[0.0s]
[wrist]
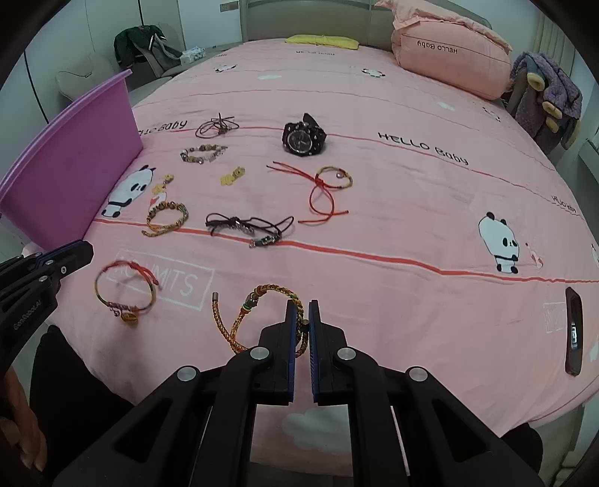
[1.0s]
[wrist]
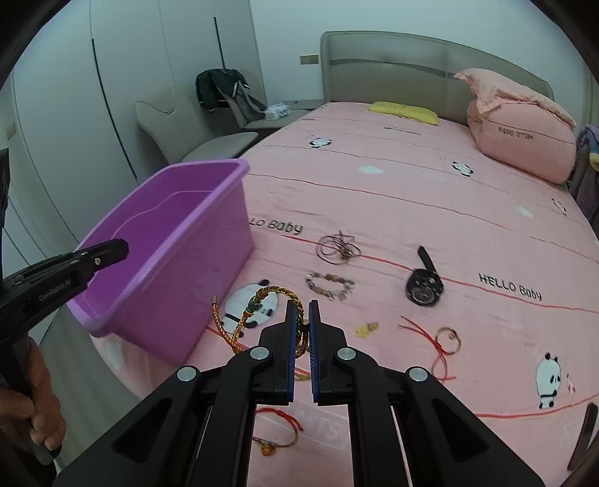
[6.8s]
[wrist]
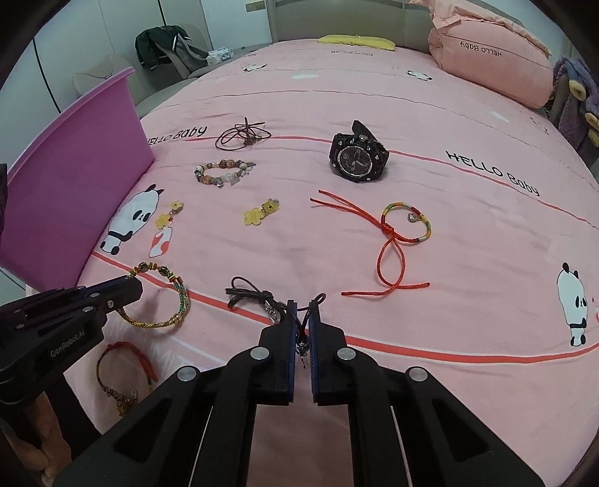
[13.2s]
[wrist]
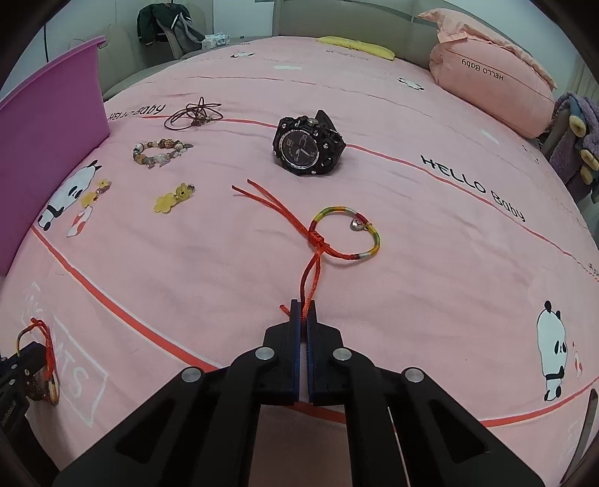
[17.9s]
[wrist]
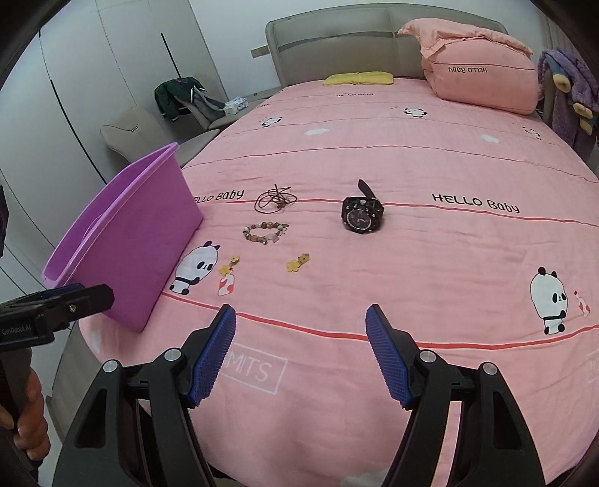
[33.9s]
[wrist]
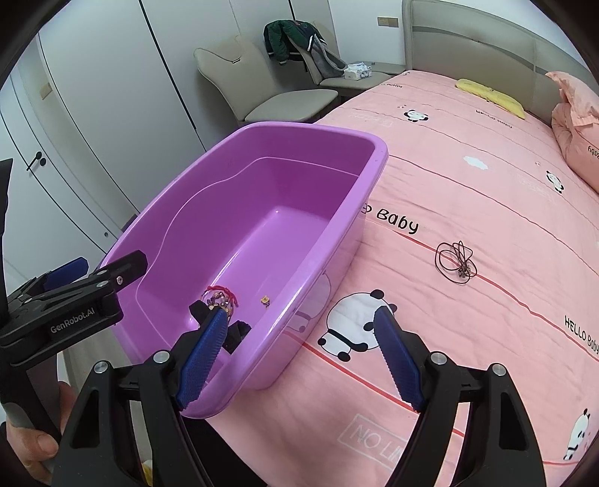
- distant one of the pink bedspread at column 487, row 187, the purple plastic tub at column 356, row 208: the pink bedspread
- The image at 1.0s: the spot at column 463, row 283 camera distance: 35.7 centimeters
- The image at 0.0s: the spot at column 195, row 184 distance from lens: 28.8 centimeters
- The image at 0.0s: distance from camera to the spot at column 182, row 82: 62.0 centimeters
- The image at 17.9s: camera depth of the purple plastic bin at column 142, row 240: 31.7 centimeters
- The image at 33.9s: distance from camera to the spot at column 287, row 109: 89.1 centimeters
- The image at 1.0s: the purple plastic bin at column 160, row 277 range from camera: 23.1 centimeters
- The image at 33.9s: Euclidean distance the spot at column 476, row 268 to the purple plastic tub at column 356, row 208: 29.2 centimeters
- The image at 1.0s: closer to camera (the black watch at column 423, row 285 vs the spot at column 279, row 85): the black watch at column 423, row 285
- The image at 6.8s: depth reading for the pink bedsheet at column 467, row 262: 16.5 centimeters
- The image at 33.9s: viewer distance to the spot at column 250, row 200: 41.0 centimeters
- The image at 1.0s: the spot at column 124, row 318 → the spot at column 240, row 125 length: 155.4 centimeters
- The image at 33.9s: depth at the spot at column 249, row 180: 38.9 centimeters
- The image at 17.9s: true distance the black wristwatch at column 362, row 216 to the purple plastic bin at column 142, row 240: 35.8 centimeters
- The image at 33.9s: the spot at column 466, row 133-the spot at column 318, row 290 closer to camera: the spot at column 318, row 290
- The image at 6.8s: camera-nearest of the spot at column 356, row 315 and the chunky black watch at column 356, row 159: the spot at column 356, row 315
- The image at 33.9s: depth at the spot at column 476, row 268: 31.4 centimeters
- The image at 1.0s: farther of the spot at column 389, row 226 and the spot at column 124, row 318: the spot at column 389, row 226
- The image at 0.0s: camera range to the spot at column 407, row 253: 22.7 centimeters
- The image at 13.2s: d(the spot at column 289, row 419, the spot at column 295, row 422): 0.3 centimeters
